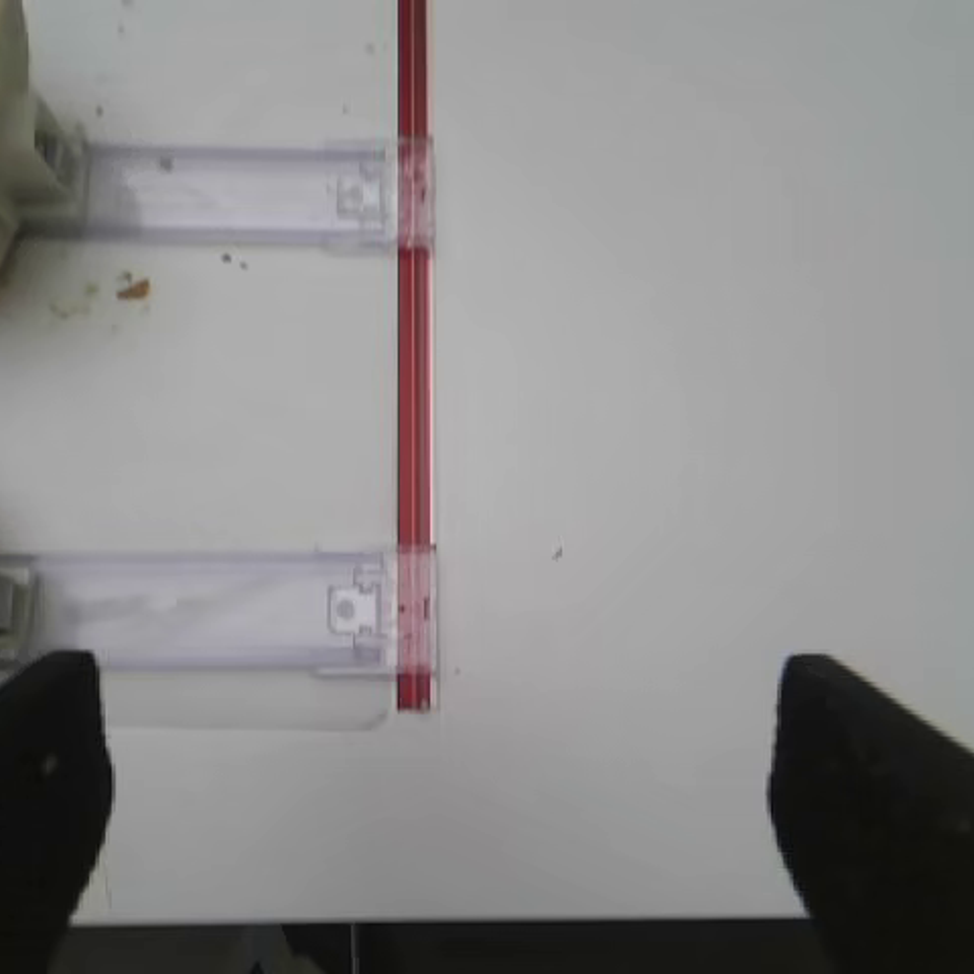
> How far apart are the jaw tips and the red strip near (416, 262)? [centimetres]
roughly 22.9 centimetres
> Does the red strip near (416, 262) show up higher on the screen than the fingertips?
yes
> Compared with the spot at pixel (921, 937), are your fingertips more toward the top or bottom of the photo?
top
